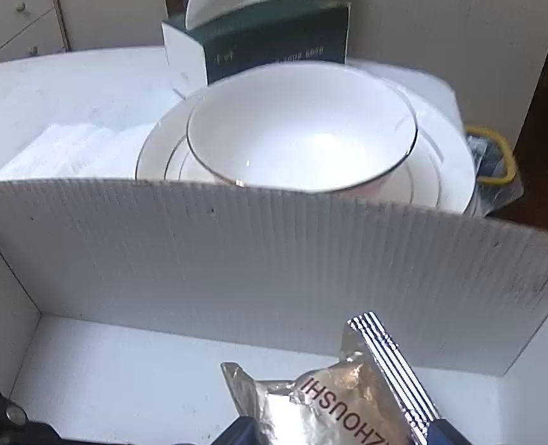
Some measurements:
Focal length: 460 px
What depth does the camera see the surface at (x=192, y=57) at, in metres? 0.362 meters.
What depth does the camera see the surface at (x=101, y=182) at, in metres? 0.177 meters.
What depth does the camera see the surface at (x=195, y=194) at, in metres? 0.172 meters.
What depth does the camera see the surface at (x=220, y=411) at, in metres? 0.215 meters.
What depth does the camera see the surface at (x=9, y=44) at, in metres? 0.994 meters.
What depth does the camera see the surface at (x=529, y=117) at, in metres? 1.754 meters.
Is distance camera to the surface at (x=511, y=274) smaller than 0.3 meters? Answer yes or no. Yes.
